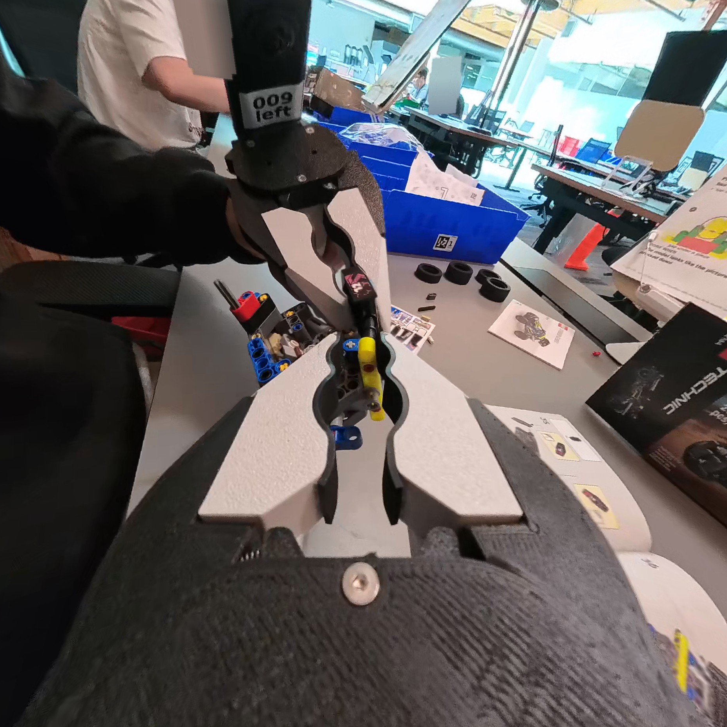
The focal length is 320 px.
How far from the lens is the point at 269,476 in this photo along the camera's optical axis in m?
0.070

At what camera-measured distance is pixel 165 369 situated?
26.9cm

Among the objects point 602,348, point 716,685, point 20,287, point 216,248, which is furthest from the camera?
point 602,348

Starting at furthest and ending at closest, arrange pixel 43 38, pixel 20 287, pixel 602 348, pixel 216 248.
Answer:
pixel 43 38 → pixel 602 348 → pixel 20 287 → pixel 216 248

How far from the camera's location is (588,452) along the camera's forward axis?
0.984 feet

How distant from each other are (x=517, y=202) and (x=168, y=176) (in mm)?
5575

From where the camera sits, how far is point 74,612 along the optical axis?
0.530 feet

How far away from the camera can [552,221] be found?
7.462 ft

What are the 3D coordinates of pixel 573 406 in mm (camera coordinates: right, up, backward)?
(241, -49, -366)

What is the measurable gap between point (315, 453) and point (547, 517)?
0.166ft

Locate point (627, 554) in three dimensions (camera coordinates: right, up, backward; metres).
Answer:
(0.192, -0.140, -0.233)

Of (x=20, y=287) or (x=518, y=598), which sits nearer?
(x=518, y=598)

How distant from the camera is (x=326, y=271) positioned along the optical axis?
18.1 centimetres

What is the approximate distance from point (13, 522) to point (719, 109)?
7417 mm

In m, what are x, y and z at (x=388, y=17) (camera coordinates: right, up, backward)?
(0.367, 5.106, -4.672)

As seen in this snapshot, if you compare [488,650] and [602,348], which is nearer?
[488,650]

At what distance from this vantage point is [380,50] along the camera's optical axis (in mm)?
4689

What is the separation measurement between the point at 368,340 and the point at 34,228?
34.3 centimetres

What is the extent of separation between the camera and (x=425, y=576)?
51 mm

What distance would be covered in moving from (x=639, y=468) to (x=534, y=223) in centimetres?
458.0

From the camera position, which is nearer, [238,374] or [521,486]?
[521,486]

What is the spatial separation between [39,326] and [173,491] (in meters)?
0.267

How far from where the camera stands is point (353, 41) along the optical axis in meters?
4.708
